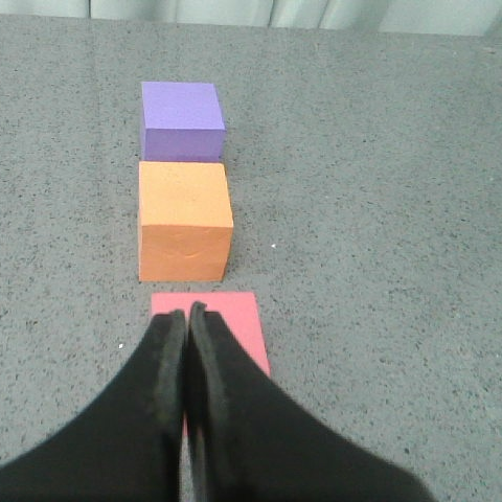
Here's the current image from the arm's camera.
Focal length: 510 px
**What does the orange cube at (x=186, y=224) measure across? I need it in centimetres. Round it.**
approx. 6 cm

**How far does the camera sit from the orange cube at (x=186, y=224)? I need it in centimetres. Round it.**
approx. 32 cm

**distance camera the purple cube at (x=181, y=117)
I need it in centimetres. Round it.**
approx. 39 cm

